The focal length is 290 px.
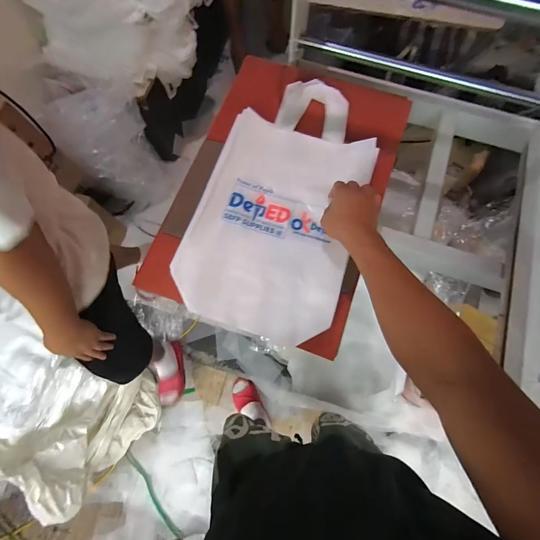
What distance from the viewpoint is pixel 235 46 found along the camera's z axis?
1.84 meters

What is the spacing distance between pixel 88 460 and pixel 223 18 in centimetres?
236.1

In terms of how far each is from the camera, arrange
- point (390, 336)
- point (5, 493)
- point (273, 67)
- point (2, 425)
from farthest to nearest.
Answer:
point (5, 493) → point (2, 425) → point (273, 67) → point (390, 336)

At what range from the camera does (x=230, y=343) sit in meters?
1.33

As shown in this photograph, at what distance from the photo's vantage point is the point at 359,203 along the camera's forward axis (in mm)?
476

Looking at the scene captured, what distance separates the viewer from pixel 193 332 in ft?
4.44

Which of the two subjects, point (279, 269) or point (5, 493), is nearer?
point (279, 269)

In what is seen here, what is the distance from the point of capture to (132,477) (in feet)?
4.25

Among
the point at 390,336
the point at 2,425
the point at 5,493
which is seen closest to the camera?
the point at 390,336

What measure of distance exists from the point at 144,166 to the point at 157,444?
1.27 metres

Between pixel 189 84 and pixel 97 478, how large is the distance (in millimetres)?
1906

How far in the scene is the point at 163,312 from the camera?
1.34 metres

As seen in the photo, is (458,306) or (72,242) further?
(458,306)

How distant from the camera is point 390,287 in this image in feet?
1.31

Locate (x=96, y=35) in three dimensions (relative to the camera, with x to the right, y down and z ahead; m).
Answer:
(-0.657, -0.888, 1.111)

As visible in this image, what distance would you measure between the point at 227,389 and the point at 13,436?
0.78 m

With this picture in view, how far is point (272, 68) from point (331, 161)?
30.6cm

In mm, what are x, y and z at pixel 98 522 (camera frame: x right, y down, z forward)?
(-728, 1074, 1251)

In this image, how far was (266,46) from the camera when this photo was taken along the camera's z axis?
1.85 m

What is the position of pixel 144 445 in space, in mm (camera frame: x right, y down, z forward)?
(-558, 782, 1309)

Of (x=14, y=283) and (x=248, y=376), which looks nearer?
(x=14, y=283)

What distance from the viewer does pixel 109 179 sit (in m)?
1.34

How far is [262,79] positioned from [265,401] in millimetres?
1200
